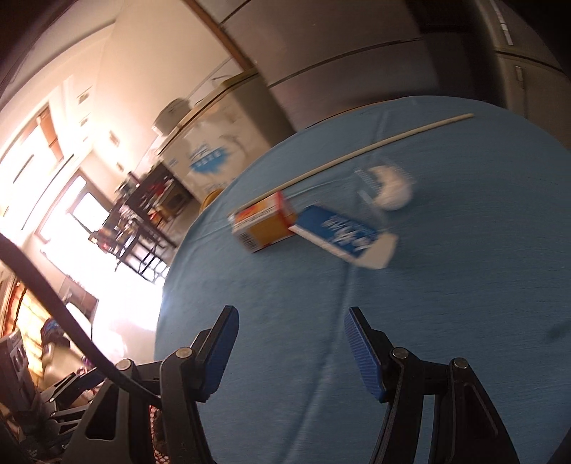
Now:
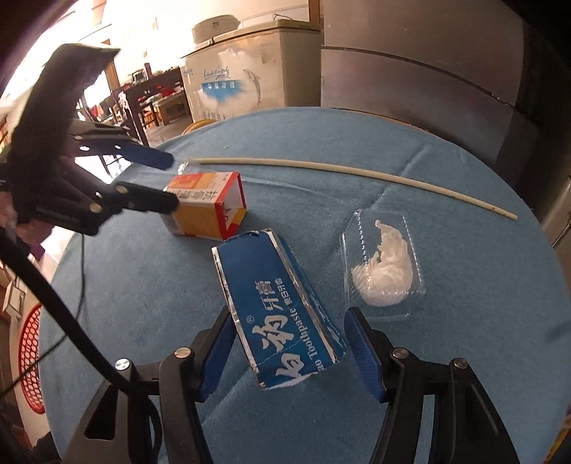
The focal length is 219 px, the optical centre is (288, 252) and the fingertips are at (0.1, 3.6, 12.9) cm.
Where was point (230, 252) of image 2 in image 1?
[304, 220]
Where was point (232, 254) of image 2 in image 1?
[306, 220]
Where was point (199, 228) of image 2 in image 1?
[272, 235]
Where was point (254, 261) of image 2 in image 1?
[320, 217]
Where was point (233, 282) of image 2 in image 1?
[314, 230]
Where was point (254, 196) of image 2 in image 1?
[294, 204]
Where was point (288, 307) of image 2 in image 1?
[346, 222]
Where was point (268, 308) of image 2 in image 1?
[335, 229]
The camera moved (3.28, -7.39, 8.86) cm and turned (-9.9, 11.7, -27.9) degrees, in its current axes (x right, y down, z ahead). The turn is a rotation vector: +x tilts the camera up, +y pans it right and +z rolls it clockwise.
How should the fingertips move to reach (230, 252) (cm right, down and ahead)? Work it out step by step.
In image 1: (304, 220)
Lens distortion: small
Corrected for the turn = (304, 220) rotated by (9.9, -11.7, 27.9) degrees = (284, 182)
Parallax in y = 182 - 252 = -70 px
Pixels from centre = 182 - 252 = -70 px
Depth = (focal length * move down - pixels from centre * move ahead) / parallax = (219 * (-7.39) - (-70) * 8.86) / (-70) = (-1618.41 - (-620.2)) / (-70) = -998.21 / (-70) = 14.3 cm
Right of the camera = (x - centre x) * depth / focal length = (230 - 288) * 14.3 / 219 = -3.8 cm
Down from the camera = (y - centre y) * depth / focal length = (252 - 252) * 14.3 / 219 = 0.0 cm
From the fingertips = (right, down, depth) - fingertips = (-3.8, 0.0, 14.3) - (0.1, 3.6, 12.9) = (-3.9, -3.6, 1.4) cm
Between the fingers? no
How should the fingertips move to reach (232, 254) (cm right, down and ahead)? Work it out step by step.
In image 1: (306, 220)
Lens distortion: small
Corrected for the turn = (306, 220) rotated by (9.9, -11.7, 27.9) degrees = (285, 183)
Parallax in y = 183 - 254 = -71 px
Pixels from centre = 183 - 252 = -69 px
Depth = (focal length * move down - pixels from centre * move ahead) / parallax = (219 * (-7.39) - (-69) * 8.86) / (-71) = (-1618.41 - (-611.34)) / (-71) = -1007.07 / (-71) = 14.2 cm
Right of the camera ~ -3.8 cm
Down from the camera ~ 0.1 cm
From the fingertips = (right, down, depth) - fingertips = (-3.8, 0.1, 14.2) - (0.1, 3.6, 12.9) = (-3.9, -3.5, 1.3) cm
Between the fingers? no
